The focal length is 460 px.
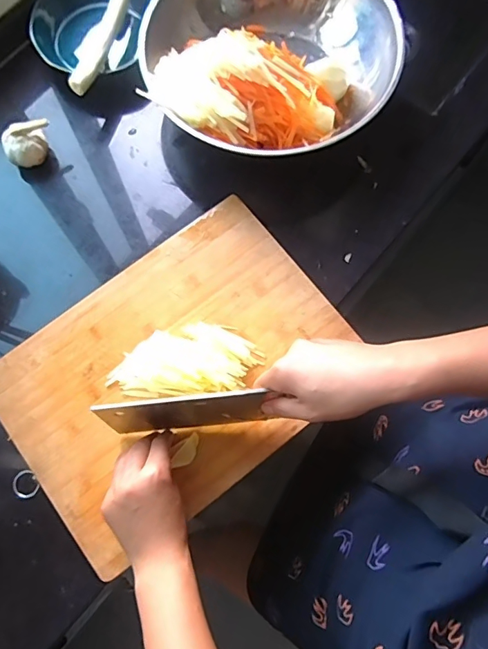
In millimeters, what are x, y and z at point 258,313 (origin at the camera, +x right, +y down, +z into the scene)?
(16, -7, 528)

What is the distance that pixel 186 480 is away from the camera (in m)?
0.461

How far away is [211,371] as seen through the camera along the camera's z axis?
1.584ft

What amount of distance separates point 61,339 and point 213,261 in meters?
0.195

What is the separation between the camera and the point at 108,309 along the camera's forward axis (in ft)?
1.744

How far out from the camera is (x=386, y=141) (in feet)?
1.997

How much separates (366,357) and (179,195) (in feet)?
1.160

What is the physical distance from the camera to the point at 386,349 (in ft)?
1.206

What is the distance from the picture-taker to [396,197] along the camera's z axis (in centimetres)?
60.3

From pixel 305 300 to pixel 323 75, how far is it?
0.960ft

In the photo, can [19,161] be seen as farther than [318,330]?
Yes

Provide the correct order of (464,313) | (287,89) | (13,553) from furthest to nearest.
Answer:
(464,313) → (287,89) → (13,553)

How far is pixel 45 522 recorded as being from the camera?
47.4 centimetres

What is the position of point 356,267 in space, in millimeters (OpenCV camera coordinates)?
(134, -63, 569)

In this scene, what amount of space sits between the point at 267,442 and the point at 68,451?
213 mm

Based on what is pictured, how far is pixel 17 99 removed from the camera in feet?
2.239

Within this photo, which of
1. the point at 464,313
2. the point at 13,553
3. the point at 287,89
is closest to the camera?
the point at 13,553

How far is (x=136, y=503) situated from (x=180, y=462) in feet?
0.281

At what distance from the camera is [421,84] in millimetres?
962

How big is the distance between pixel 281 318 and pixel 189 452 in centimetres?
18.2

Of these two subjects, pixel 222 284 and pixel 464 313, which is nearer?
pixel 222 284

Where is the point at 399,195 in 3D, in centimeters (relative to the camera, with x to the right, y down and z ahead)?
(19.4, -15.6, 60.3)

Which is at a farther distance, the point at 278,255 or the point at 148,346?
the point at 278,255
